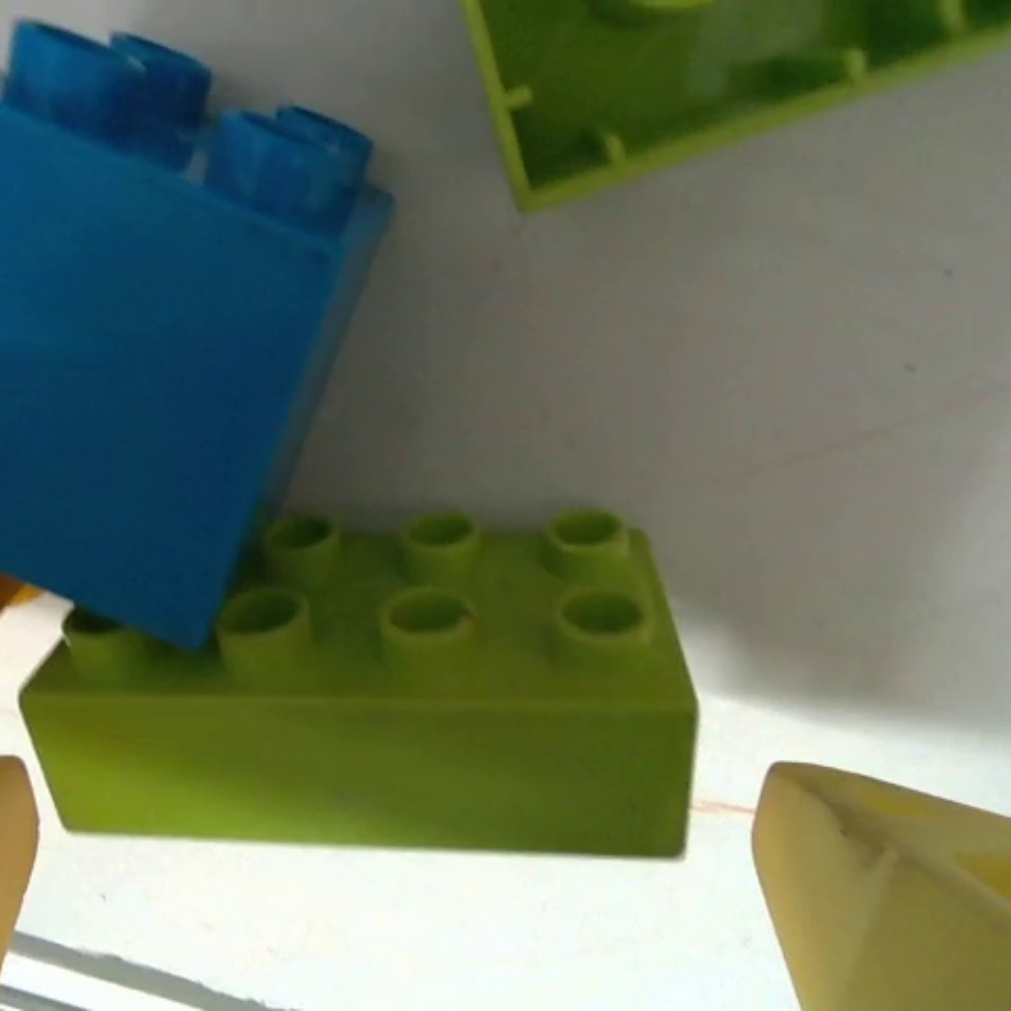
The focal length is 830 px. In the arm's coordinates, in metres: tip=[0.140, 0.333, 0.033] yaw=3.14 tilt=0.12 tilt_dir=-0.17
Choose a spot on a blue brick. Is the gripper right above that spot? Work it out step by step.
Blue brick: at (125, 285)
Where the gripper would land: (397, 801)
Gap right in the picture: about -0.018 m
Gap up in the picture: about 0.059 m
Picture right, in the arm's axes = (cos(yaw), sin(yaw)) = (cos(3.14), sin(3.14)) = (-1.000, 0.002)
Picture up, in the arm's axes = (-sin(yaw), cos(yaw)) = (-0.002, -1.000)
Move = gap right * picture right + gap up * picture up = -0.018 * (-1.000, 0.002) + 0.059 * (-0.002, -1.000) = (0.018, -0.059) m
New position = tip + move = (0.140, 0.333) + (0.018, -0.059) = (0.158, 0.274) m
Distance to move = sqrt(0.018^2 + (-0.059)^2) = 0.062 m
Lined up (within 0.02 m)? 0.062 >= 0.02, so no
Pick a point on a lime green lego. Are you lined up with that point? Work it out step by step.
Lime green lego: at (458, 685)
Where the gripper would land: (397, 801)
Gap right in the picture: about 0.007 m
Gap up in the picture: about 0.024 m
Picture right, in the arm's axes = (cos(yaw), sin(yaw)) = (cos(3.14), sin(3.14)) = (-1.000, 0.002)
Picture up, in the arm's axes = (-sin(yaw), cos(yaw)) = (-0.002, -1.000)
Move = gap right * picture right + gap up * picture up = 0.007 * (-1.000, 0.002) + 0.024 * (-0.002, -1.000) = (-0.007, -0.024) m
New position = tip + move = (0.140, 0.333) + (-0.007, -0.024) = (0.133, 0.309) m
Distance to move = sqrt((-0.007)^2 + (-0.024)^2) = 0.025 m
Lined up (within 0.02 m)? 0.025 >= 0.02, so no
